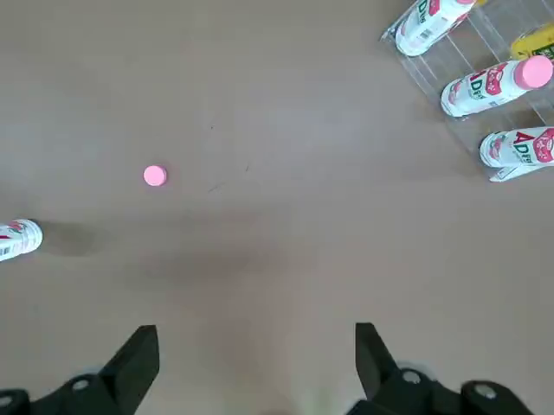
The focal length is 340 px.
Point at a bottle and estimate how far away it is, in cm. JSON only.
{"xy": [497, 86], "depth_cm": 47.1}
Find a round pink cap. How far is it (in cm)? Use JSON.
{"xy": [154, 173], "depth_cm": 62.9}
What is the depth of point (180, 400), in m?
0.709
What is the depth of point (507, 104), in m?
0.614
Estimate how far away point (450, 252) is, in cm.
65.9
